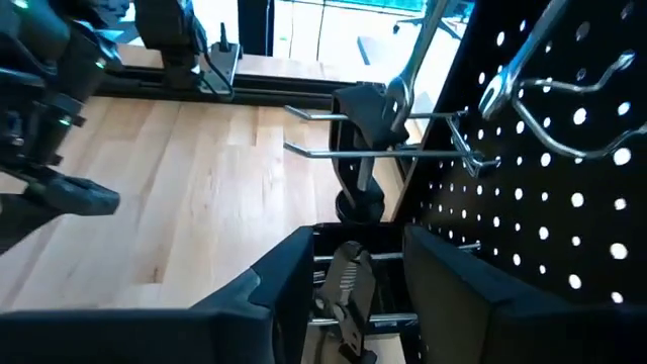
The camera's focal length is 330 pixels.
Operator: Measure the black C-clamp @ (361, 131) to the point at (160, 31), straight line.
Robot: 413 mm
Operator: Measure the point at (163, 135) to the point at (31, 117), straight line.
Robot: 254 mm
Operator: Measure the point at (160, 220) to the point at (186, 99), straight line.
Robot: 258 mm
